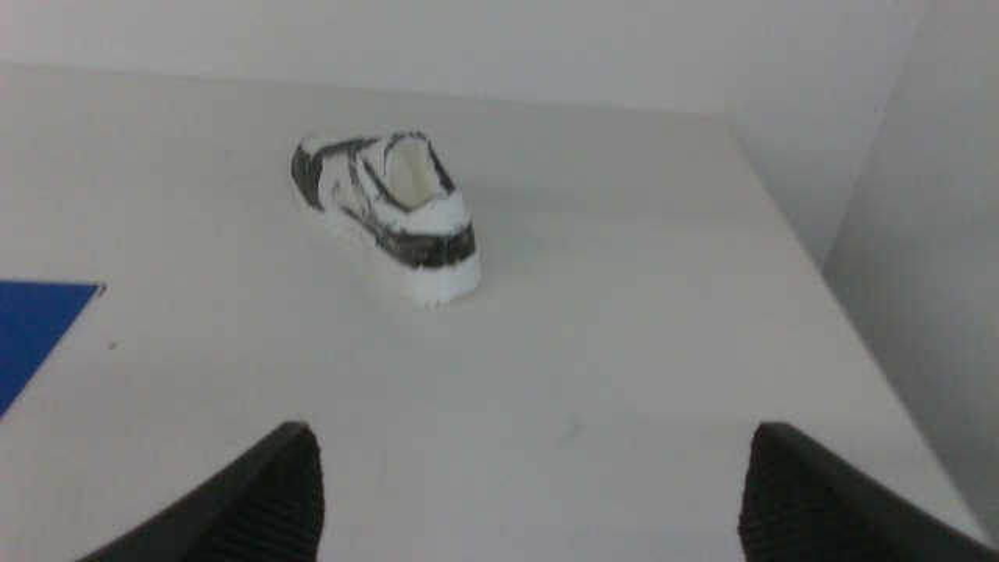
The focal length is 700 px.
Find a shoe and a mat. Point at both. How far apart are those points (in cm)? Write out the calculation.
Shoe: pixel (392, 211), depth ≈ 35.7 cm
Mat: pixel (31, 330), depth ≈ 34.0 cm
Difference across the image ≈ 18.0 cm
Depth difference = 35.7 - 34.0 = 1.7 cm
Distance = √(difference across the image² + depth difference²) = √(18.0² + 1.7²) = 18.1 cm
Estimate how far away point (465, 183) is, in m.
0.50
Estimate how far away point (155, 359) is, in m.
0.33
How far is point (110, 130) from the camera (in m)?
0.51
